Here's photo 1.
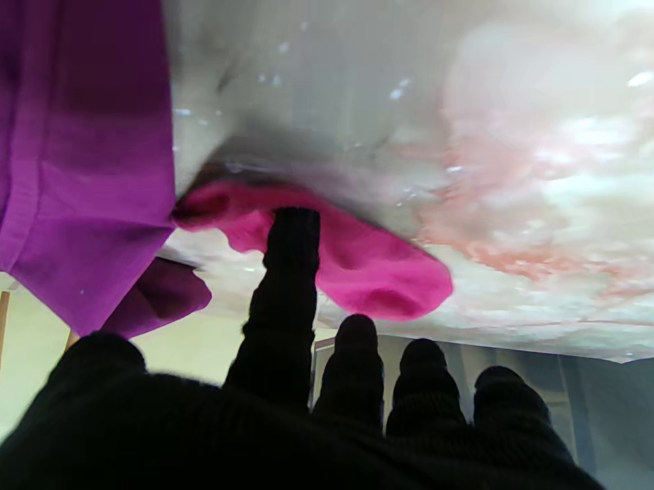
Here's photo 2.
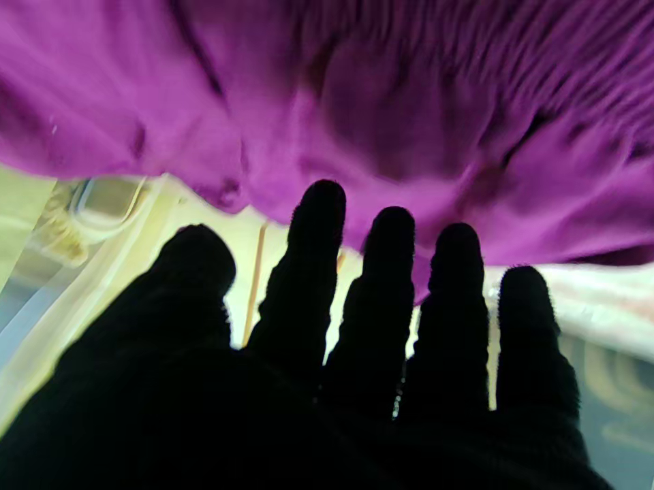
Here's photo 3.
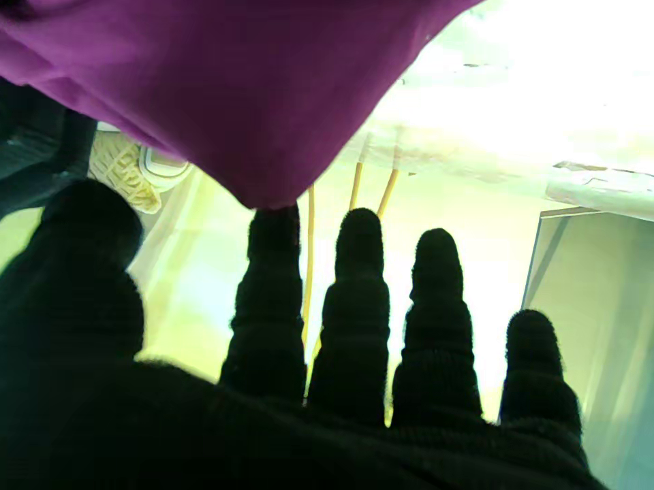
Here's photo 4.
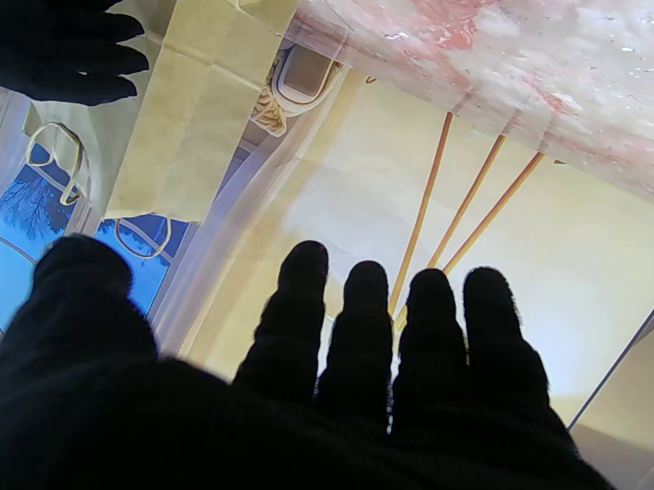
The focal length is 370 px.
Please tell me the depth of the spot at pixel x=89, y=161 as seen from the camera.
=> 33.6 cm.
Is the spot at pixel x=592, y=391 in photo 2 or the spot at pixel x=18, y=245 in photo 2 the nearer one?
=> The spot at pixel x=18, y=245 in photo 2.
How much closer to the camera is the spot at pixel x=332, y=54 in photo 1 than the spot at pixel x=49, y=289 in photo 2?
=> 57.6 cm.
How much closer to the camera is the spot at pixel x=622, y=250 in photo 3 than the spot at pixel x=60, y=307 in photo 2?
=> 14.9 cm.
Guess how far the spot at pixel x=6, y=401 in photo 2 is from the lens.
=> 58.9 cm.
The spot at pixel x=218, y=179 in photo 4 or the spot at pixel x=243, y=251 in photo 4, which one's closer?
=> The spot at pixel x=218, y=179 in photo 4.
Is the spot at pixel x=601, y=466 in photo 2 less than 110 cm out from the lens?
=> Yes.
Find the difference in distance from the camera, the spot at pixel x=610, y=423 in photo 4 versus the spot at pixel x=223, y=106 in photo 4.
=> 18.0 cm.
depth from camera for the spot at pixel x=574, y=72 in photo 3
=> 16.9 cm.
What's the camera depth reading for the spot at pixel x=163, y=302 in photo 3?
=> 69.5 cm.
